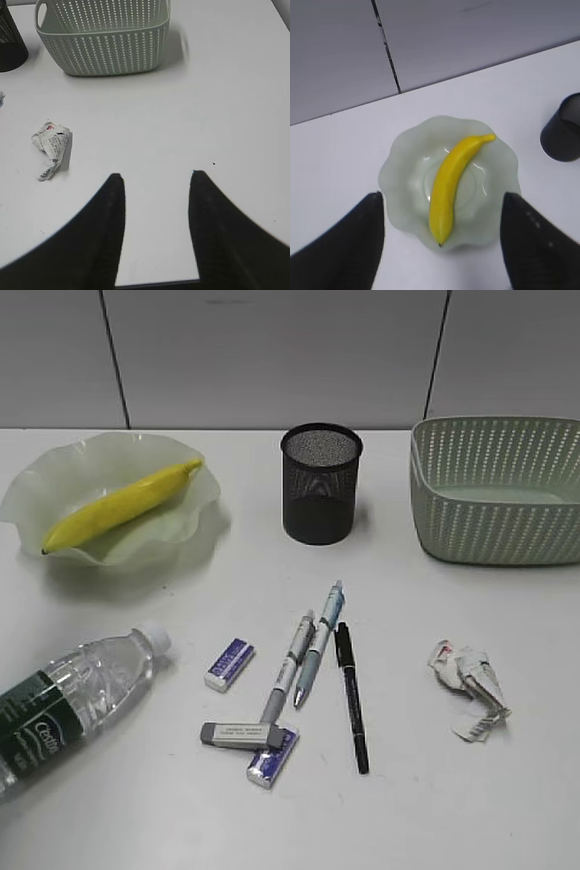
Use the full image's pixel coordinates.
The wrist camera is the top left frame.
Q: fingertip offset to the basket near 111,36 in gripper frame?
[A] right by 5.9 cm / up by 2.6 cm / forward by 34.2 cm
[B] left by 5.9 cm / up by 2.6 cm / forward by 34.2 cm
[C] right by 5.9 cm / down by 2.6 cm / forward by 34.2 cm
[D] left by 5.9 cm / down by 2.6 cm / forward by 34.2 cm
B
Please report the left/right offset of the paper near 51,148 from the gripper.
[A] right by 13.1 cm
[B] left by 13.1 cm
B
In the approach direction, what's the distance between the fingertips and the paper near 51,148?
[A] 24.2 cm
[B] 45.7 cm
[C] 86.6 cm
A
